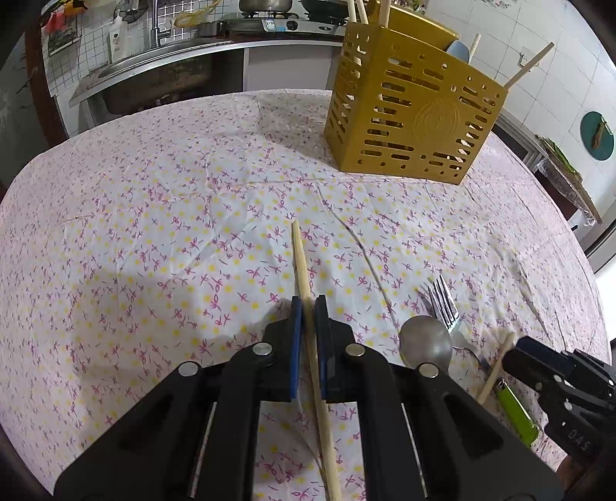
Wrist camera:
Q: what depth is the spot at pixel (391, 311) at
(Unit: inches) Roughly is fine. Tell me briefly.
A: It's about 5 in away.
Q: Which object lies further away from the lens, the spot at pixel (173, 73) or the spot at pixel (219, 235)? Tell me briefly.
A: The spot at pixel (173, 73) is further.
Q: Along the viewing direction, how far away is the spot at pixel (478, 177) (inches)? Roughly is fine. Tell me briefly.
A: I'd say 10 in.
Q: Depth to the spot at pixel (312, 364), please. (Unit: inches) Roughly is fine. Tell me briefly.
A: The spot at pixel (312, 364) sits about 4 in away.
